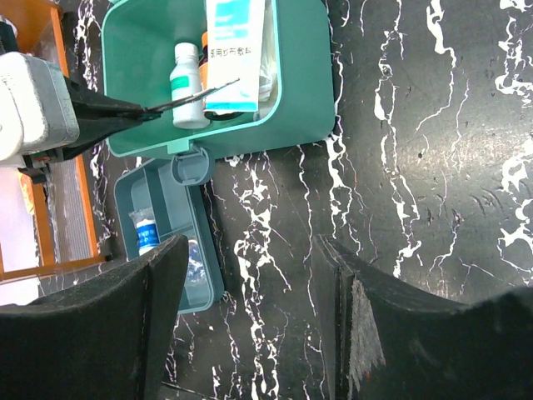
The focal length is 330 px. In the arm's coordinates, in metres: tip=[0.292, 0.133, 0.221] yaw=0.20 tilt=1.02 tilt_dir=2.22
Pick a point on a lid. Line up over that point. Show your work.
Lid: at (193, 168)
Spot straight below the gripper: (375, 220)
Offset right in the picture ≈ -0.133 m
Offset up in the picture ≈ 0.047 m
Picture right, in the arm's axes = (cos(yaw), sin(yaw)) = (cos(0.20), sin(0.20)) = (0.980, 0.199)
Picture up, in the arm's axes = (-sin(yaw), cos(yaw)) = (-0.199, 0.980)
Move = offset right × picture right + offset up × picture up = -0.133 × (0.980, 0.199) + 0.047 × (-0.199, 0.980) = (-0.140, 0.020) m
Target = tip + move = (0.292, 0.133) + (-0.140, 0.020) = (0.152, 0.153) m
Distance to move = √((-0.140)² + 0.020²) = 0.141 m
Already lined up (within 0.02 m)? 0.141 ≥ 0.02, so no
